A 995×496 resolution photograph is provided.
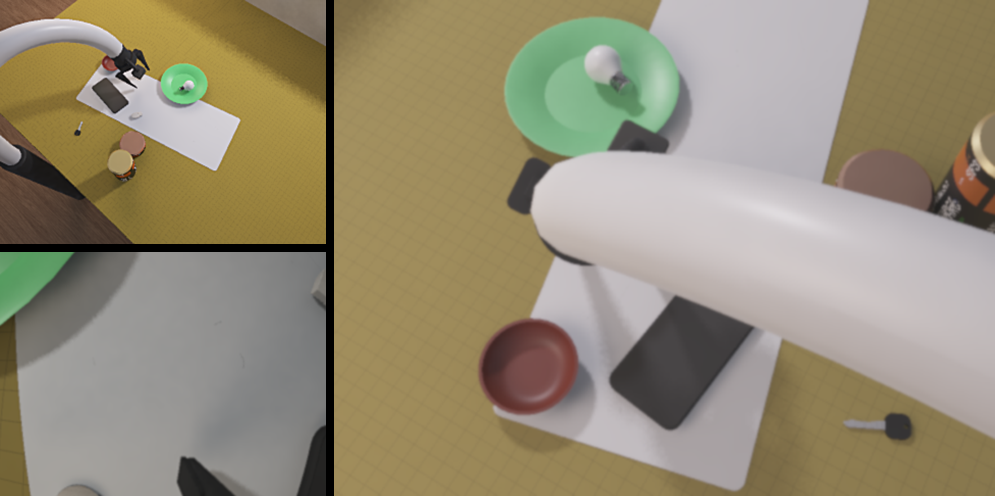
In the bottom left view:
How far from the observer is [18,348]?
0.362 ft

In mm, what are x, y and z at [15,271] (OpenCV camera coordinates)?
(-67, -51, 106)

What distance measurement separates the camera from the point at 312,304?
0.376ft

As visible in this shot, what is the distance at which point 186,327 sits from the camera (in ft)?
0.367

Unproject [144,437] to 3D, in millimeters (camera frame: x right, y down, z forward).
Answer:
(-7, 26, 105)

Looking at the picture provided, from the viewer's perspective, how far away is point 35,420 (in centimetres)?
10.5

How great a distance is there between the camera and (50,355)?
4.32 inches

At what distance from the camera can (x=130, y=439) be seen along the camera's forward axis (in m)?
0.105

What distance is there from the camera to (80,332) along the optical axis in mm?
111

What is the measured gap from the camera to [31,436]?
104mm

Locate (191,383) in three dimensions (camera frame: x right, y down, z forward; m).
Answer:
(0.012, 0.004, 0.108)

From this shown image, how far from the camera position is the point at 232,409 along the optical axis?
10.7 centimetres
